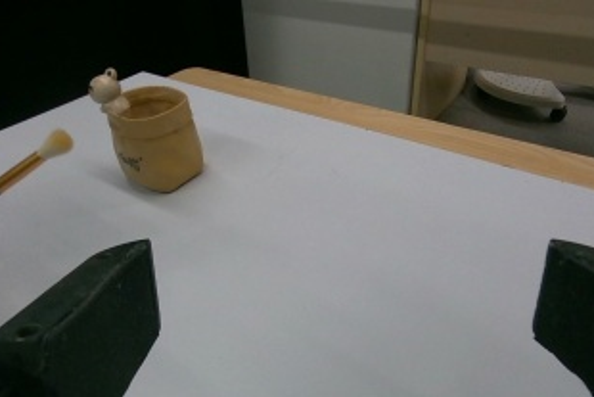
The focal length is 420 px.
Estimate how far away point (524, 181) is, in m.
0.38
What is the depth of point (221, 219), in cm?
36.1
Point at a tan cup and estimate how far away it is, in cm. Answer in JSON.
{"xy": [154, 137], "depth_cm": 36.1}
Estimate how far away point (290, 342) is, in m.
0.26
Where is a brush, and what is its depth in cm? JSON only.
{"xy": [58, 142], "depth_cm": 22.2}
